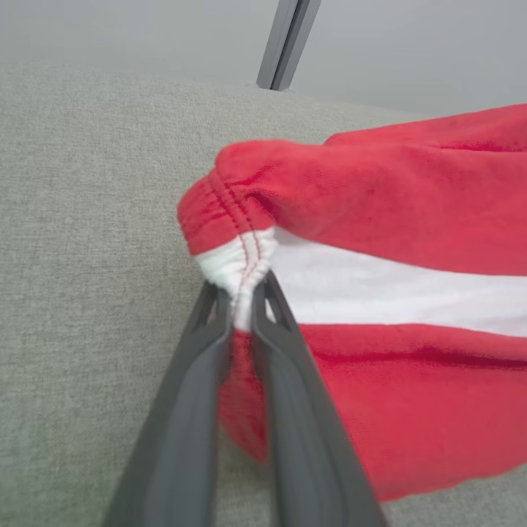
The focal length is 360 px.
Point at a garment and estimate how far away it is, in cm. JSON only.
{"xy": [496, 353], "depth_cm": 14.9}
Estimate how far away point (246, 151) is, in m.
0.107
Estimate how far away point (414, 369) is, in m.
0.144
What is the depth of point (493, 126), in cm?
18.4
